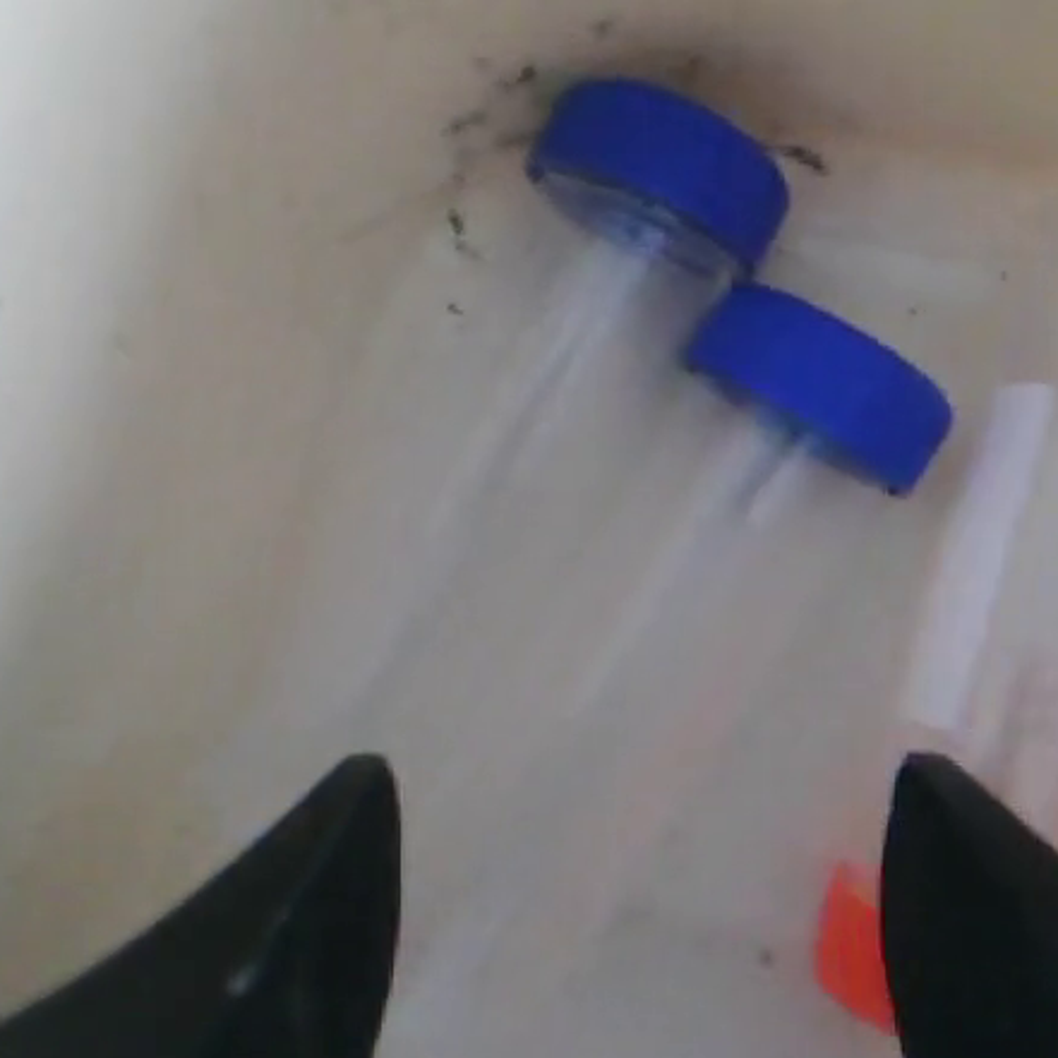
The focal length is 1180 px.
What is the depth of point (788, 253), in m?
0.170
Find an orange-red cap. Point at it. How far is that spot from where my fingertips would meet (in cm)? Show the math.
Where the fingertips would meet: pixel (646, 841), depth ≈ 12.0 cm
Orange-red cap: pixel (852, 948), depth ≈ 16.1 cm
Ahead = object depth - fingertip depth = 16.1 - 12.0 = 4.1 cm
Right of the fingertips ≈ 2.8 cm
Down from the fingertips ≈ 2.5 cm
Distance = sqrt(ahead^2 + right^2 + down^2) = sqrt(4.1^2 + 2.8^2 + 2.5^2) = 5.6 cm
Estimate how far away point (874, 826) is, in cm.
16.2
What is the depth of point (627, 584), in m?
0.167
